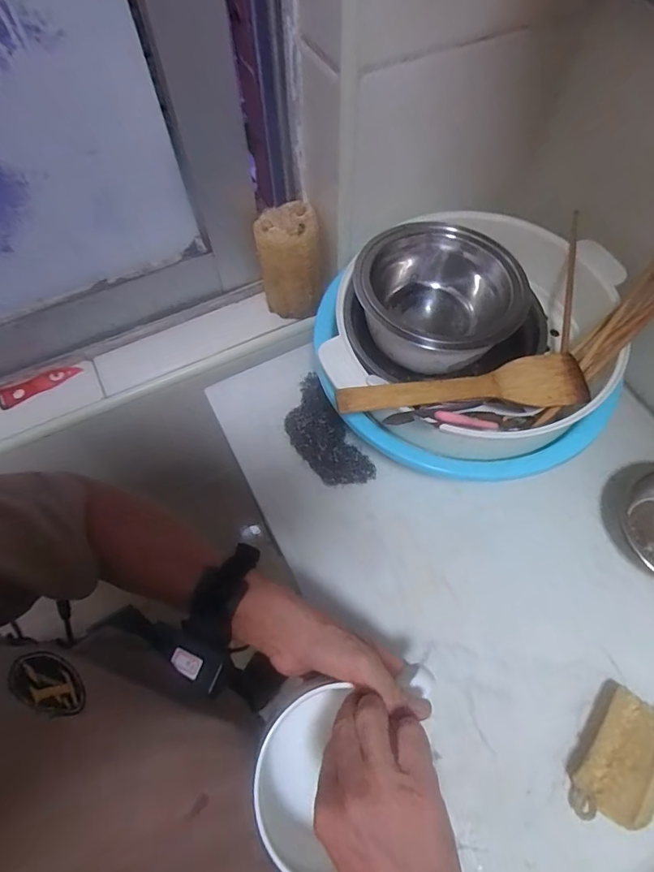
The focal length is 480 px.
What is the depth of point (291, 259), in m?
0.570
